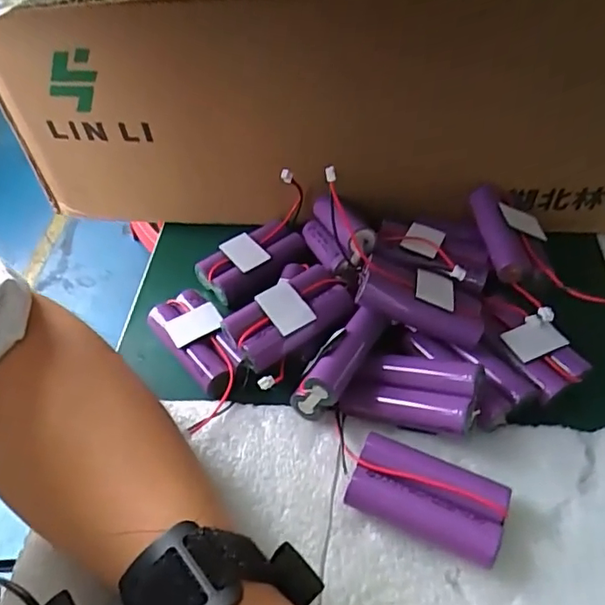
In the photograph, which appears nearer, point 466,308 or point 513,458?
point 513,458

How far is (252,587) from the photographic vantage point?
0.19m

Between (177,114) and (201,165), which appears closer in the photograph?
(177,114)

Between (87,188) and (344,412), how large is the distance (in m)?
0.24

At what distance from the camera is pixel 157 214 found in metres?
0.40

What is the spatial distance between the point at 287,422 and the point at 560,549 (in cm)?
13.4

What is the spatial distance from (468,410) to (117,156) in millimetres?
260

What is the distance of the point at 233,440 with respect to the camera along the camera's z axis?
27.7cm

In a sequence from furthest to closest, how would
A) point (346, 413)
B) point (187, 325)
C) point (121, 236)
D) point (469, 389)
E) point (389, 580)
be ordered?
point (121, 236) → point (187, 325) → point (346, 413) → point (469, 389) → point (389, 580)

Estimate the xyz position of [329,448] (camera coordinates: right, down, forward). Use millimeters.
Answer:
(13, 71, 271)

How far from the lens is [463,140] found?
0.991ft

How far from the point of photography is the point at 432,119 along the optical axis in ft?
0.92

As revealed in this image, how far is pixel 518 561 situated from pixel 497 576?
0.039ft

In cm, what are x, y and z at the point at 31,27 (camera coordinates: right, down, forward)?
(-14.2, -14.3, 29.2)

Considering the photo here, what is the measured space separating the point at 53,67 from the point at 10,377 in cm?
17.8

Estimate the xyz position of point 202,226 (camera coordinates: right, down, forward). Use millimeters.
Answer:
(-71, -53, 396)

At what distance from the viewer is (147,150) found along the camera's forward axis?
34.7 centimetres

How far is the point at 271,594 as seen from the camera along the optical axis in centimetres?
19.3

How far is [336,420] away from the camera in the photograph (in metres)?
0.28

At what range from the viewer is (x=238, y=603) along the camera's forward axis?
17.6 cm

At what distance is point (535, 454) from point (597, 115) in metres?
0.18

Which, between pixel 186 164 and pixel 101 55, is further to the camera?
pixel 186 164

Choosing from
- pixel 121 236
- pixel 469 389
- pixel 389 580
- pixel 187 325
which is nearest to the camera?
pixel 389 580
